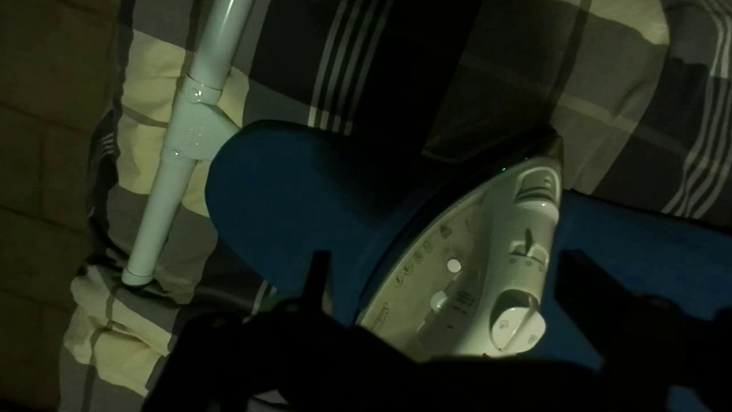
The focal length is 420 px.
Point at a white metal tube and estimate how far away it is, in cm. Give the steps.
Location: (227, 18)
Edge pixels: (202, 33), (237, 45)
Apparent size = sqrt((237 - 202)**2 + (45 - 33)**2) = 37 px
Physical size ~ 2.8 cm
Distance = focal length * physical size / apparent size = 420 * 2.8 / 37 = 31.8 cm
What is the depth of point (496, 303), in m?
0.23
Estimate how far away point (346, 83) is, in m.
0.32
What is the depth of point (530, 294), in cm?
22.8
